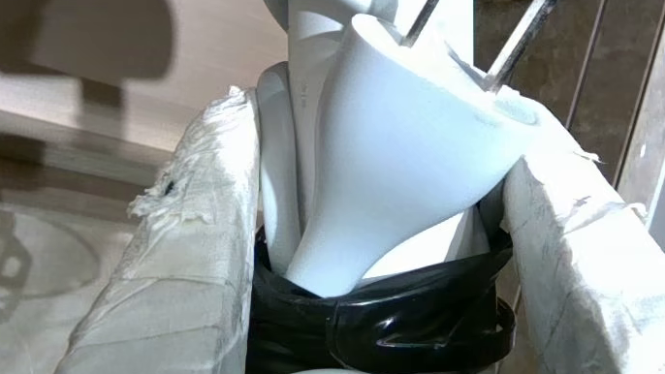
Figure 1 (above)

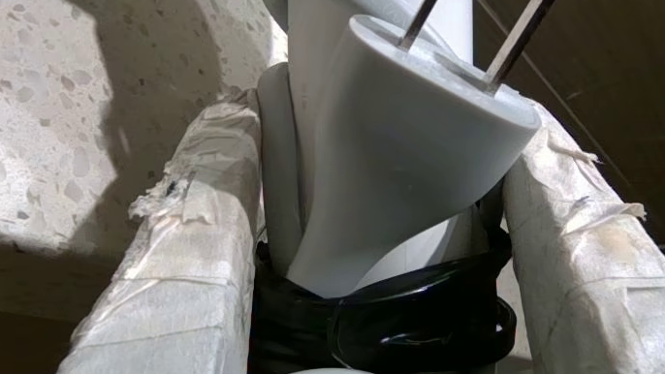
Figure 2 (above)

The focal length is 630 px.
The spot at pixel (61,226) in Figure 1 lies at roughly 34.3 inches from the camera.
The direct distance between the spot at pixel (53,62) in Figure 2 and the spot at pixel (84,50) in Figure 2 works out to 0.4 inches.
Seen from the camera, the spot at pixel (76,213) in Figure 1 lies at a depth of 34.5 inches.
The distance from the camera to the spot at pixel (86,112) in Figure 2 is 5.9 inches.
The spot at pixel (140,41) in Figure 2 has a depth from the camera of 6.8 inches.
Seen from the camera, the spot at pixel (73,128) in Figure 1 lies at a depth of 33.2 inches.
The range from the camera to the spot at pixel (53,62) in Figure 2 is 5.7 inches.
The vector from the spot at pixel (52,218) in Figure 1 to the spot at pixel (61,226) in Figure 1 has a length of 0.7 inches.
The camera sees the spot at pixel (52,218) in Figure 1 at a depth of 33.9 inches.
